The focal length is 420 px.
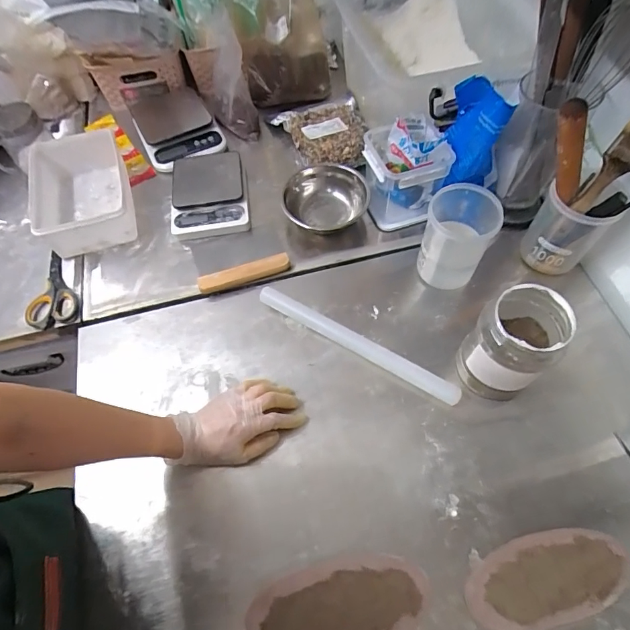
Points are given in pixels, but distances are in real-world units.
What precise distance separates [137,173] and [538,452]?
831mm

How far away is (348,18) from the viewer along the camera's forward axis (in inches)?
32.15

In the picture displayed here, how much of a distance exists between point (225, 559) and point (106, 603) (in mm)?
137

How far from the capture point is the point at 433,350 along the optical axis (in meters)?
0.629

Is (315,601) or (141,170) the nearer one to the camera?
(315,601)

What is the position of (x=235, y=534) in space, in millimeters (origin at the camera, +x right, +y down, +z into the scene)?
(-98, 271, 518)

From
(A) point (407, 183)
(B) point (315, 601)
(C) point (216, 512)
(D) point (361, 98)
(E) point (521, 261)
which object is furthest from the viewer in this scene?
(D) point (361, 98)

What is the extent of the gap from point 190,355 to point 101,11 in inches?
22.36

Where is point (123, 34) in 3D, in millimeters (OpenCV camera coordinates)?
(-330, -484, 725)

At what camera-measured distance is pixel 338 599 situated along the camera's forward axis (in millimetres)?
472

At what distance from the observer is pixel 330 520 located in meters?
0.520

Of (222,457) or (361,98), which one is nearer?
(222,457)

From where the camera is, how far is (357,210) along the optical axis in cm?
70.3

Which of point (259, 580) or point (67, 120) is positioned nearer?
point (259, 580)

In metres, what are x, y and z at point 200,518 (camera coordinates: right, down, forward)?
(-0.143, 0.255, 0.526)

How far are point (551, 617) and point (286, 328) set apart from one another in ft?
1.538

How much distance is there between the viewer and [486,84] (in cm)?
55.8

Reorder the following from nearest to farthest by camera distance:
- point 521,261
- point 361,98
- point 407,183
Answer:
point 407,183, point 521,261, point 361,98

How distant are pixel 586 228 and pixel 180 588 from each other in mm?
691

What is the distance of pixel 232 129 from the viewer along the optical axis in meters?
0.841

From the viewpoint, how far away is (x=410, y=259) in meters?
0.683

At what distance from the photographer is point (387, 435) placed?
1.848 feet

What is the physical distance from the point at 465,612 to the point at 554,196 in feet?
1.710
